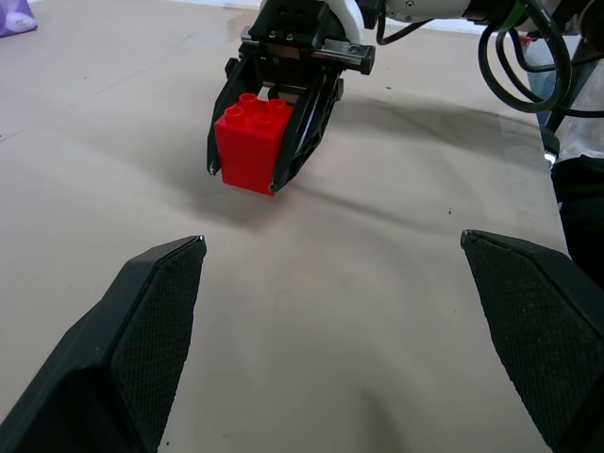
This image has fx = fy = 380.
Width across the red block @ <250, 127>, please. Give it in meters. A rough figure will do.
I'd put it at 0.03 m.

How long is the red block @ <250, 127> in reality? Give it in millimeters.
close to 50 mm

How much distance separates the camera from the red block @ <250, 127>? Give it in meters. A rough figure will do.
The red block @ <250, 127> sits about 0.19 m away.

